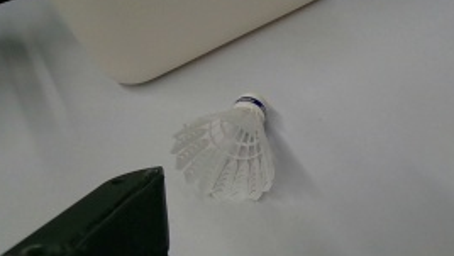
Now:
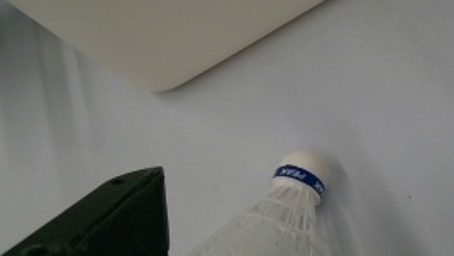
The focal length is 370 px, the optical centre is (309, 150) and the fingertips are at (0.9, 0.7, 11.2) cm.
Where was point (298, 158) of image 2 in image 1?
[251, 94]
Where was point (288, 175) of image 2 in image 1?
[244, 101]
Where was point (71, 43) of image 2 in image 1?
[77, 28]
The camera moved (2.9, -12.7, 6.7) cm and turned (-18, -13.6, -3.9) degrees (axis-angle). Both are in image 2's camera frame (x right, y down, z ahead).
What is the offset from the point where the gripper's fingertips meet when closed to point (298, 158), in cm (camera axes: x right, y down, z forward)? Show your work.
Match in image 1: (251, 94)
Lens distortion: small
Corrected for the turn = (251, 94) rotated by (18, 13.6, 3.9) degrees = (347, -36)
Parallax in y = -36 - 158 = -194 px
Pixels from centre = -36 - 150 = -186 px
Depth = (focal length * move down - pixels from centre * move ahead) / parallax = (370 * (-12.7) - (-186) * 6.7) / (-194) = (-4699 - (-1246.2)) / (-194) = -3452.8 / (-194) = 17.8 cm
Right of the camera = (x - centre x) * depth / focal length = (298 - 309) * 17.8 / 370 = -0.5 cm
Down from the camera = (y - centre y) * depth / focal length = (158 - 150) * 17.8 / 370 = 0.4 cm
From the fingertips = (right, down, depth) - fingertips = (-0.5, 0.4, 17.8) - (0.9, 0.7, 11.2) = (-1.4, -0.3, 6.6) cm
Would the fingertips close on that exact spot? no
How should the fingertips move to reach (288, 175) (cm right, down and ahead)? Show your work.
Match in image 1: (244, 101)
Lens distortion: small
Corrected for the turn = (244, 101) rotated by (18, 13.6, 3.9) degrees = (339, -27)
Parallax in y = -27 - 175 = -202 px
Pixels from centre = -27 - 150 = -177 px
Depth = (focal length * move down - pixels from centre * move ahead) / parallax = (370 * (-12.7) - (-177) * 6.7) / (-202) = (-4699 - (-1185.9)) / (-202) = -3513.1 / (-202) = 17.4 cm
Right of the camera = (x - centre x) * depth / focal length = (288 - 309) * 17.4 / 370 = -1.0 cm
Down from the camera = (y - centre y) * depth / focal length = (175 - 150) * 17.4 / 370 = 1.2 cm
From the fingertips = (right, down, depth) - fingertips = (-1.0, 1.2, 17.4) - (0.9, 0.7, 11.2) = (-1.9, 0.5, 6.2) cm
Would the fingertips close on that exact spot? no
